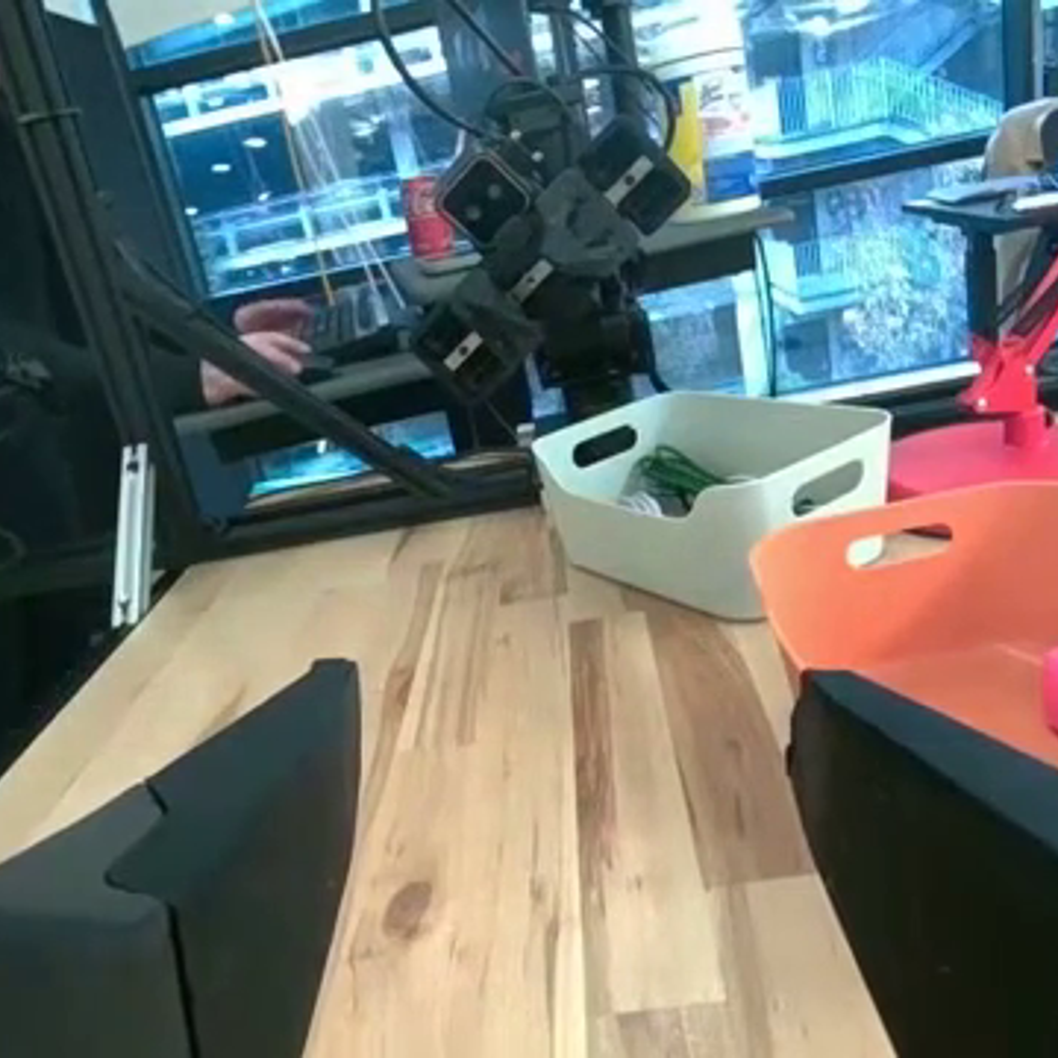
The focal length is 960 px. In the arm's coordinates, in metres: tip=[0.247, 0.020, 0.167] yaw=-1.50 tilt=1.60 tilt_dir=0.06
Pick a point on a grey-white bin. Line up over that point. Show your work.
Grey-white bin: at (718, 504)
Going straight down, the gripper lands: below the picture
Error right in the picture ≈ 0.079 m
Error up in the picture ≈ 0.371 m
Picture right, in the arm's axes = (cos(yaw), sin(yaw)) = (cos(-1.50), sin(-1.50)) = (0.071, -0.997)
Picture up, in the arm's axes = (-sin(yaw), cos(yaw)) = (0.997, 0.071)
Move = error right · picture right + error up · picture up = 0.079 · (0.071, -0.997) + 0.371 · (0.997, 0.071) = (0.375, -0.052) m
New position = tip + move = (0.247, 0.020) + (0.375, -0.052) = (0.622, -0.032) m
Length of the move = √(0.375² + (-0.052)²) = 0.379 m
Lined up to begin with (within 0.02 m)? 0.379 ≥ 0.02, so no
